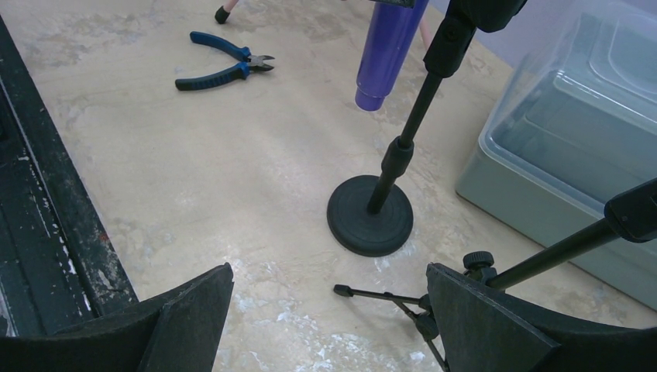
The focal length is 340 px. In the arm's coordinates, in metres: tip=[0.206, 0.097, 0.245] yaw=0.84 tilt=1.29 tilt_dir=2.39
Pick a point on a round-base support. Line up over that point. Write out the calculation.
Round-base support: at (373, 234)
Going straight down, the gripper lands at: (306, 344)
Gap right in the image ≈ 0.075 m
Gap up in the image ≈ 0.120 m
Image right, in the arm's axes = (cos(yaw), sin(yaw)) = (cos(0.84), sin(0.84)) = (0.667, 0.745)
Image up, in the arm's axes = (-sin(yaw), cos(yaw)) = (-0.745, 0.667)
Move = gap right * image right + gap up * image up = 0.075 * (0.667, 0.745) + 0.120 * (-0.745, 0.667) = (-0.039, 0.136) m
Target = tip + move = (0.206, 0.097) + (-0.039, 0.136) = (0.167, 0.233) m
Distance to move = sqrt((-0.039)^2 + 0.136^2) = 0.141 m
Lined up before moving (within 0.02 m)? 0.141 >= 0.02, so no
